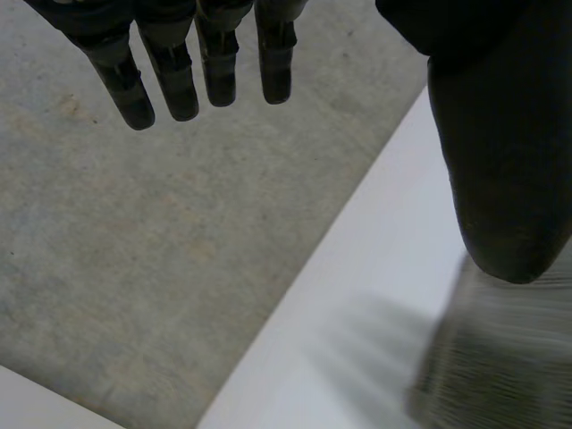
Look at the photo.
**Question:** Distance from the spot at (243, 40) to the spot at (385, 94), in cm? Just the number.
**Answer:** 26.2

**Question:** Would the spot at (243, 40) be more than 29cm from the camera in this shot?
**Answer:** Yes.

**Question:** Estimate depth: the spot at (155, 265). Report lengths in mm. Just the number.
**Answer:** 507

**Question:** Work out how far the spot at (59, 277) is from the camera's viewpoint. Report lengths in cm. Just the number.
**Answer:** 47.0

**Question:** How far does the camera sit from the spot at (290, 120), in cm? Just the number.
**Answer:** 56.9

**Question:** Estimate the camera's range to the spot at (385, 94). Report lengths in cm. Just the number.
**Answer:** 62.4

